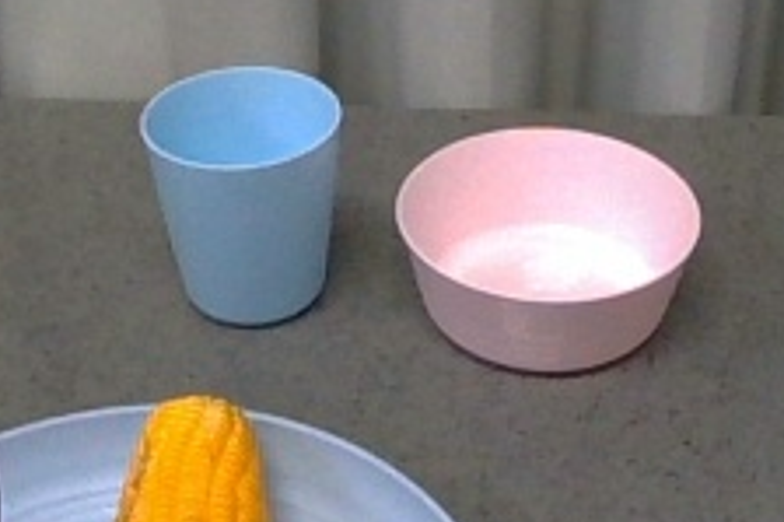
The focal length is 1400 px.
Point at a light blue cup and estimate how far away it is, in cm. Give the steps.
Position in the image: (232, 236)
Endpoints: (241, 68), (241, 324)
Span in the image = 324 - 68 = 256 px
True span ≈ 10.6 cm
Distance from the camera = focal length · true span / span in the image = 1400 · 10.6 / 256 = 58.0 cm
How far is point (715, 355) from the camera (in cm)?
54.3
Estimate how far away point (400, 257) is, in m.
0.601
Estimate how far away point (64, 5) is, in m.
0.706
